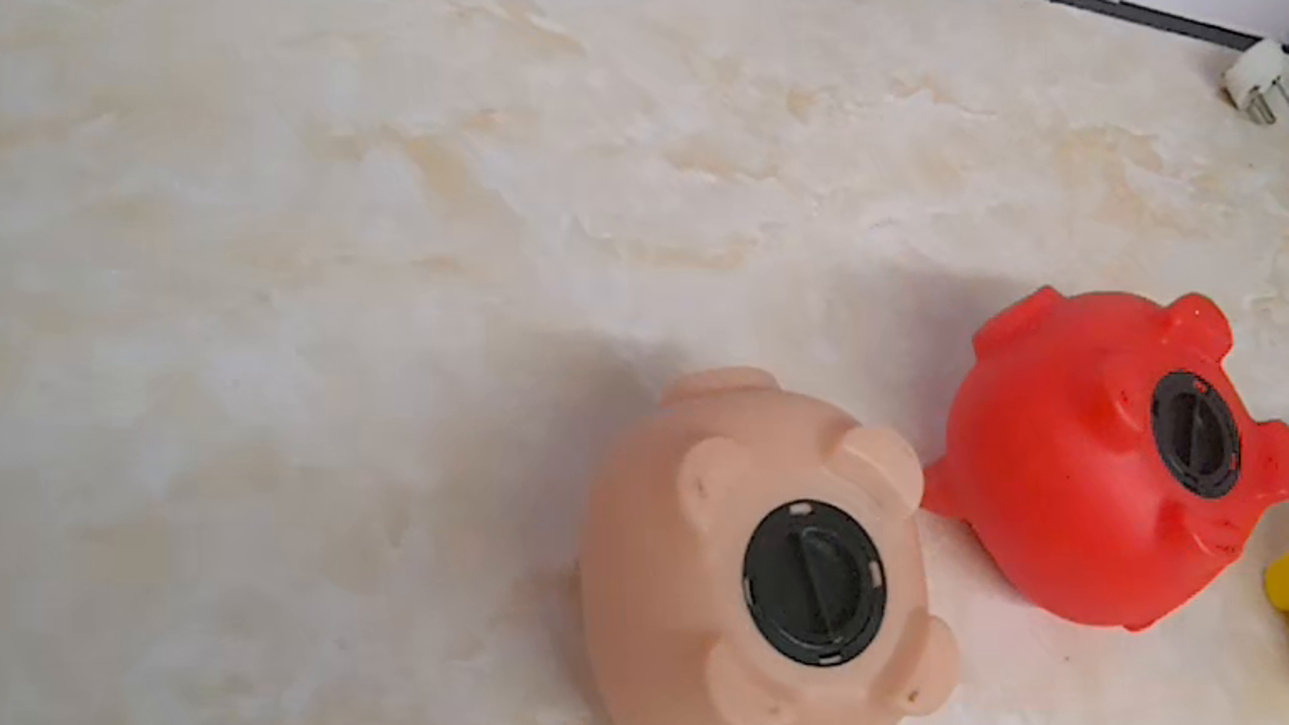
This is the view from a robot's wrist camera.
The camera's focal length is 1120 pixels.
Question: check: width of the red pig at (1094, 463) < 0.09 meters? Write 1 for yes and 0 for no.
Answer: 0

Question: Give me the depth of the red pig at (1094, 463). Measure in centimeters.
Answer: 36.9

